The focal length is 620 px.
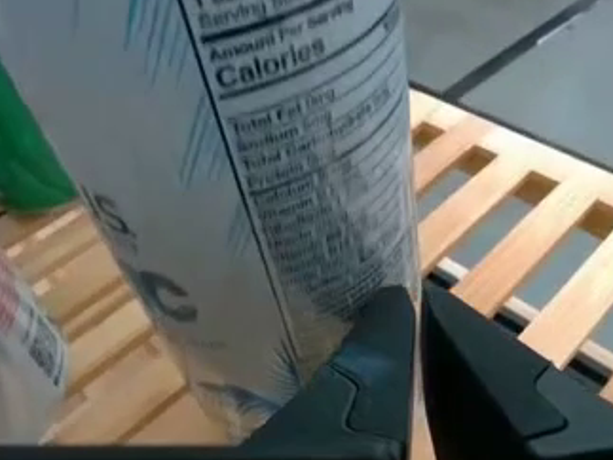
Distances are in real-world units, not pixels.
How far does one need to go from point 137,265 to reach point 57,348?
9.9cm

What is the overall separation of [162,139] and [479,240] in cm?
15.7

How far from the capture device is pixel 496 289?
192 mm

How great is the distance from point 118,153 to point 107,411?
4.84 inches

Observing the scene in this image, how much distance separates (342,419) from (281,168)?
35 mm

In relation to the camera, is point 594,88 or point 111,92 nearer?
point 111,92

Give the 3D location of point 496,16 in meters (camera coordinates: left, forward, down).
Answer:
(-0.735, 2.299, -0.826)

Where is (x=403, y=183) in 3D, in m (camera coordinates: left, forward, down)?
(-0.016, 0.100, -0.008)

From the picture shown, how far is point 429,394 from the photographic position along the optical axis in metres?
0.092

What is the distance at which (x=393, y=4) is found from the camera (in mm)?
84

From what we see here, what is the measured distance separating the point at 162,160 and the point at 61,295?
0.530 ft

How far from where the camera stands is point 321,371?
0.074 m

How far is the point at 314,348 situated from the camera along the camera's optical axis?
10.6 cm

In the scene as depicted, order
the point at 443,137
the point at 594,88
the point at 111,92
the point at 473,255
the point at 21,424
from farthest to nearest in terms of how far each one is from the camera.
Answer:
1. the point at 594,88
2. the point at 443,137
3. the point at 473,255
4. the point at 21,424
5. the point at 111,92

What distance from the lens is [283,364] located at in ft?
0.352

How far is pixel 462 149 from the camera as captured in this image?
0.799 feet

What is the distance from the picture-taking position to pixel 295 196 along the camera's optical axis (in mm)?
87

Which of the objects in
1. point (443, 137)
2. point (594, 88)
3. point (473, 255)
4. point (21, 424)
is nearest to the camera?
point (21, 424)

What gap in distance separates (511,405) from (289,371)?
0.051 meters

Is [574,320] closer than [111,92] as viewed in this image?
No

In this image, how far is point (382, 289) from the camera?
0.104 metres

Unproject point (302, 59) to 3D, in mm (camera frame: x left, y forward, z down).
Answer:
(0, 76, -21)

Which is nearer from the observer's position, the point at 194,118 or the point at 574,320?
the point at 194,118
